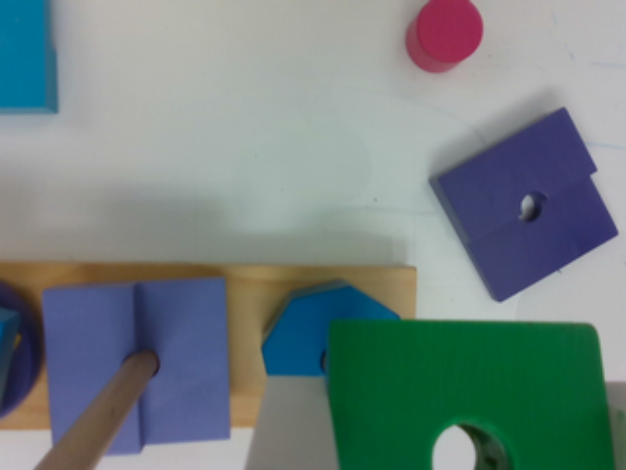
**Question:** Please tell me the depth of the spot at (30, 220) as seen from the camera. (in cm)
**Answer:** 32.1 centimeters.

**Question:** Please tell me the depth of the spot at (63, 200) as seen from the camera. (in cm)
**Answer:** 32.2 centimeters.

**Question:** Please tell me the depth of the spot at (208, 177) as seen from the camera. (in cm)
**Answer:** 32.7 centimeters.

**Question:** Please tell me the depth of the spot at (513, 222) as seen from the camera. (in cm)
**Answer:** 33.0 centimeters.

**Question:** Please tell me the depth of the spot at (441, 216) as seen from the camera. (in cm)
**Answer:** 33.8 centimeters.

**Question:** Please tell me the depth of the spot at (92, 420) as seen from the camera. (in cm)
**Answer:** 19.1 centimeters.

